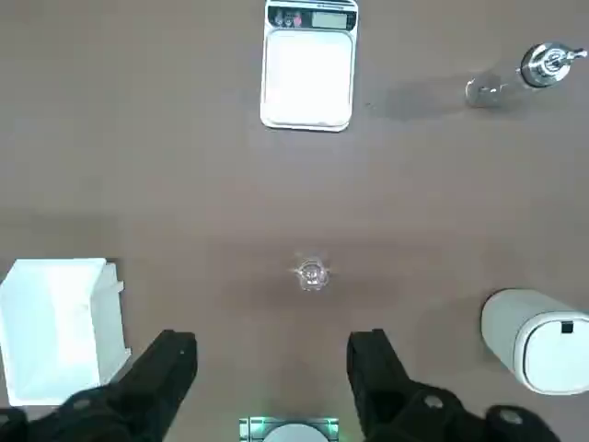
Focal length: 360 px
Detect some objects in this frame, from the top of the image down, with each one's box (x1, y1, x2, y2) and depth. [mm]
1. white digital kitchen scale: [260, 0, 358, 132]; 562 mm
2. small clear glass object: [466, 42, 587, 107]; 430 mm
3. white plastic container: [0, 258, 131, 406]; 670 mm
4. small clear glass object: [295, 258, 329, 291]; 651 mm
5. white plastic container: [481, 289, 589, 395]; 524 mm

